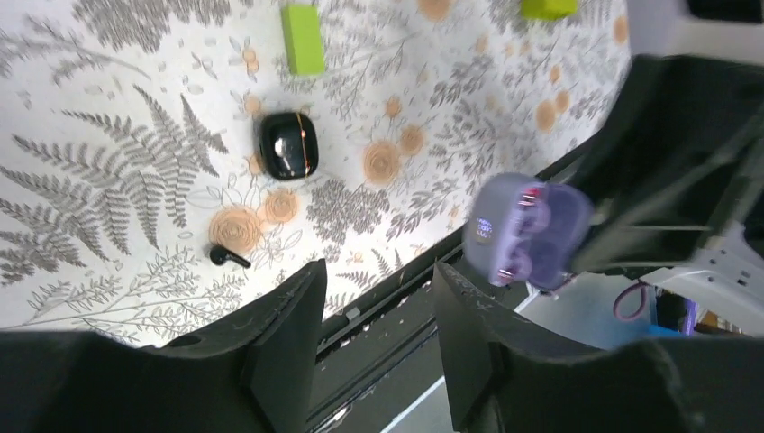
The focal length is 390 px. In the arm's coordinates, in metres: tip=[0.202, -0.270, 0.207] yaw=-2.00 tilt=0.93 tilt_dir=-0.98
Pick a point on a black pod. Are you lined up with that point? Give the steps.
Black pod: at (289, 144)
Where the gripper would land if it went straight down: (243, 220)
Error right in the image ≈ 0.029 m
Error up in the image ≈ 0.059 m
Image right, in the arm's axes = (cos(yaw), sin(yaw)) = (cos(-2.00), sin(-2.00)) = (-0.416, -0.909)
Image up, in the arm's axes = (-sin(yaw), cos(yaw)) = (0.909, -0.416)
Move = error right × image right + error up × image up = 0.029 × (-0.416, -0.909) + 0.059 × (0.909, -0.416) = (0.042, -0.051) m
Goal = tip + move = (0.202, -0.270) + (0.042, -0.051) = (0.244, -0.321) m
Distance to move = √(0.042² + (-0.051)²) = 0.066 m
Lined up (within 0.02 m)? 0.066 ≥ 0.02, so no
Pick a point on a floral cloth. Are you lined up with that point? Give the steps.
Floral cloth: at (109, 180)
Where the gripper would land if it went straight down: (243, 220)
Error right in the image ≈ -0.086 m
Error up in the image ≈ 0.032 m
Image right, in the arm's axes = (cos(yaw), sin(yaw)) = (cos(-2.00), sin(-2.00)) = (-0.416, -0.909)
Image up, in the arm's axes = (-sin(yaw), cos(yaw)) = (0.909, -0.416)
Move = error right × image right + error up × image up = -0.086 × (-0.416, -0.909) + 0.032 × (0.909, -0.416) = (0.065, 0.065) m
Goal = tip + move = (0.202, -0.270) + (0.065, 0.065) = (0.267, -0.205) m
Distance to move = √(0.065² + 0.065²) = 0.092 m
Lined up (within 0.02 m)? 0.092 ≥ 0.02, so no
